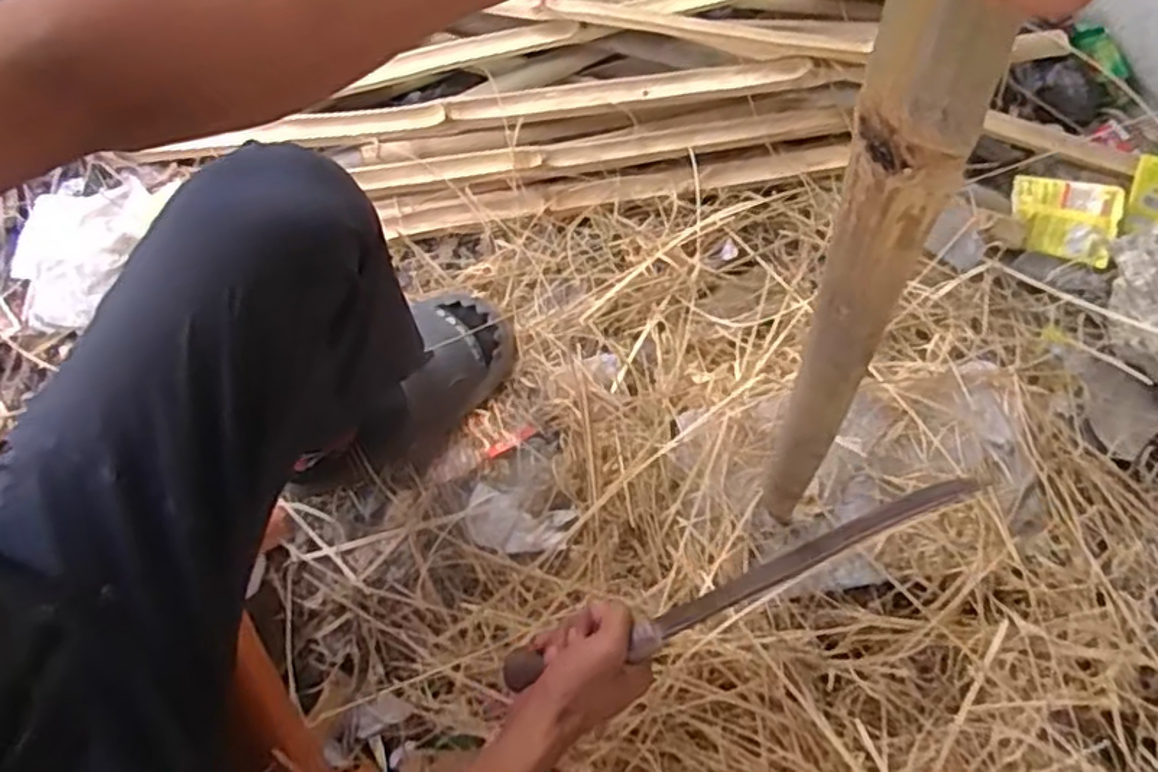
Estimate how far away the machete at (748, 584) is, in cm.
63.6
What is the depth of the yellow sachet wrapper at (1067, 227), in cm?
101.3
